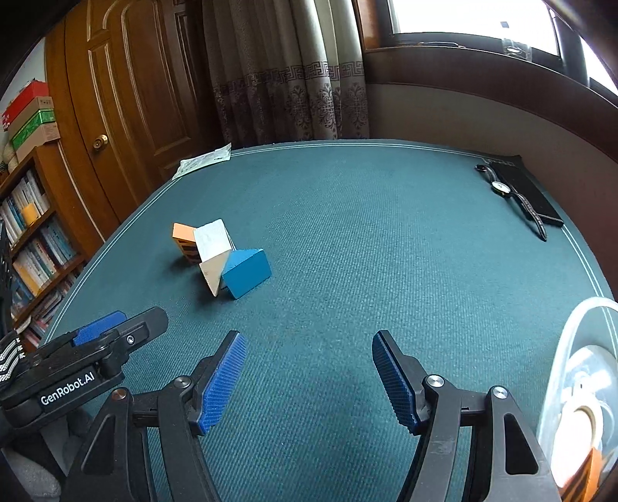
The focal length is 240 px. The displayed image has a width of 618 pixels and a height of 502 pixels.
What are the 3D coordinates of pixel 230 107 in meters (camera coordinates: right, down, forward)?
(-0.309, -0.633, 0.719)

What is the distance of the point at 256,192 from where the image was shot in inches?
12.42

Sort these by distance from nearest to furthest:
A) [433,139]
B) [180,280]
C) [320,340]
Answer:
[320,340] < [180,280] < [433,139]

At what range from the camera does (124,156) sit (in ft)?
2.319

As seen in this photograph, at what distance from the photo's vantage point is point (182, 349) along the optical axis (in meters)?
0.162

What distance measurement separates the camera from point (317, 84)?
1.626 feet

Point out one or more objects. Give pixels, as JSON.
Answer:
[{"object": "white roll", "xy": [579, 419]}, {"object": "black case", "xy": [529, 193]}]

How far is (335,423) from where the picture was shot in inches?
4.53

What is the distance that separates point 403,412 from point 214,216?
299 mm

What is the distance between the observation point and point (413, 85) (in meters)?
0.415

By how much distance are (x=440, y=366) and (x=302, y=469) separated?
10.3cm

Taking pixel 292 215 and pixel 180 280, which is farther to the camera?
pixel 292 215

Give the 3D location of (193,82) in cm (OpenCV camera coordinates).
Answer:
(-51.5, -83.4, 70.5)

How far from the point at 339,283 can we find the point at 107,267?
1.116 feet

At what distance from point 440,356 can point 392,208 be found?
169 millimetres

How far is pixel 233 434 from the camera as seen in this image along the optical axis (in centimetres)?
11.5

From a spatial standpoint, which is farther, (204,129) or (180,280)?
(204,129)

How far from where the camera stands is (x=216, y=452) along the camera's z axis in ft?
0.349
